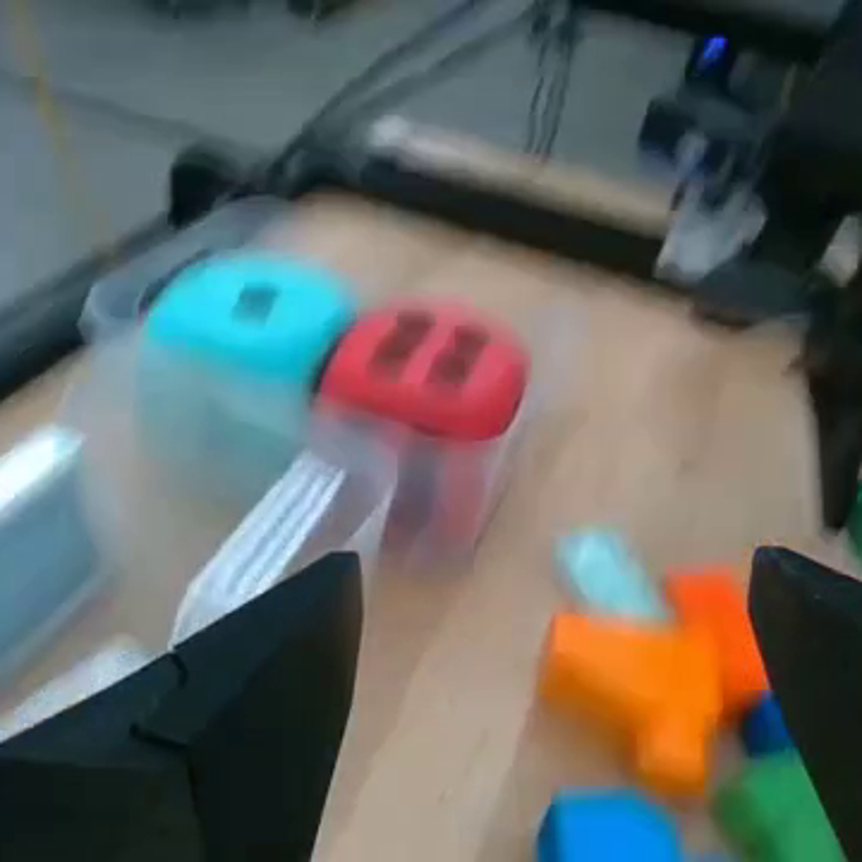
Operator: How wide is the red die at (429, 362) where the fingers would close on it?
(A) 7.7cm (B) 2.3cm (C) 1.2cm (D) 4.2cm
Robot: A
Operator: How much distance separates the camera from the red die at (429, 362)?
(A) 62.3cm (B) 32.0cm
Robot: B
